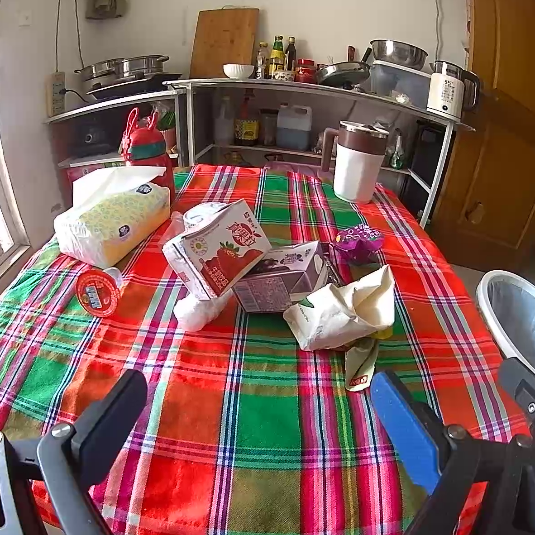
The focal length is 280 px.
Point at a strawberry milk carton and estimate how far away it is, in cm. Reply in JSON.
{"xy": [212, 255], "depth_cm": 20.1}
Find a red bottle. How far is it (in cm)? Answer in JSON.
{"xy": [142, 145], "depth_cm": 33.7}
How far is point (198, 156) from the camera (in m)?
1.037
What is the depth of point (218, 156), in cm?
127.1
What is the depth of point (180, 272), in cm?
20.6
